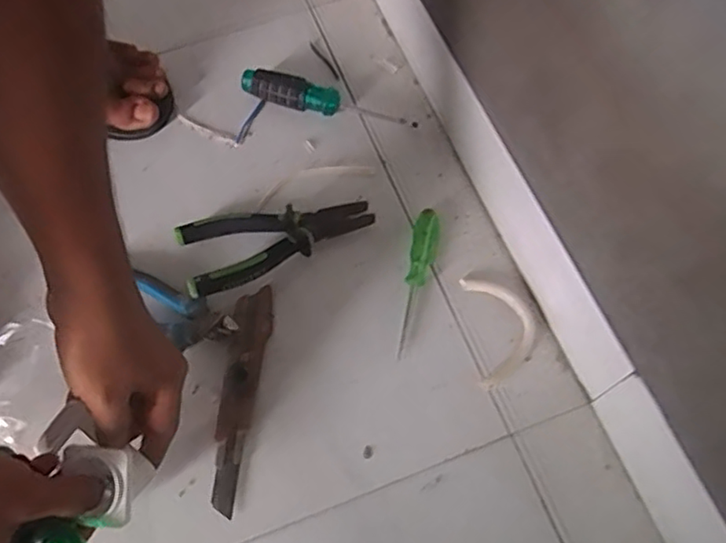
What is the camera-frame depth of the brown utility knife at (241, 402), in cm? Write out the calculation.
Opposite edges: (260, 288), (226, 518)
Actual size across the view ≈ 19.3 cm
Size in the image = sqrt((260 - 226)^2 + (518 - 288)^2) = 232 px
Focal length ≈ 620 px
Depth = focal length * actual size / size in the image = 620 * 19.3 / 232 = 51.6 cm
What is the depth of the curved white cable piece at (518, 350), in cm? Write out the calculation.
Opposite edges: (467, 277), (491, 389)
Actual size across the view ≈ 9.9 cm
Size in the image = sqrt((491 - 467)^2 + (389 - 277)^2) = 115 px
Depth = focal length * actual size / size in the image = 620 * 9.9 / 115 = 53.4 cm
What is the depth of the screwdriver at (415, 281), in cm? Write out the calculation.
Opposite edges: (422, 210), (399, 358)
Actual size across the view ≈ 13.4 cm
Size in the image = sqrt((422 - 399)^2 + (358 - 210)^2) = 150 px
Depth = focal length * actual size / size in the image = 620 * 13.4 / 150 = 55.4 cm
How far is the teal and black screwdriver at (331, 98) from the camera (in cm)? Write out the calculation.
Opposite edges: (241, 77), (416, 127)
Actual size across the view ≈ 18.7 cm
Size in the image = sqrt((416 - 241)^2 + (127 - 77)^2) = 182 px
Depth = focal length * actual size / size in the image = 620 * 18.7 / 182 = 63.7 cm
